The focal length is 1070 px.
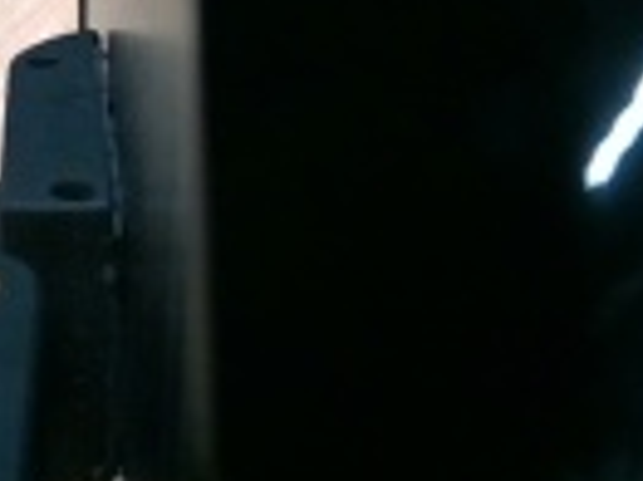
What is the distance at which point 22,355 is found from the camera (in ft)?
0.24

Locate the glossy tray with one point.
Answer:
[424, 174]

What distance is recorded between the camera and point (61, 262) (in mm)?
91

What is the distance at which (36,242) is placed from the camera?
91 mm

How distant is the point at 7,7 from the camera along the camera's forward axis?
0.33 meters
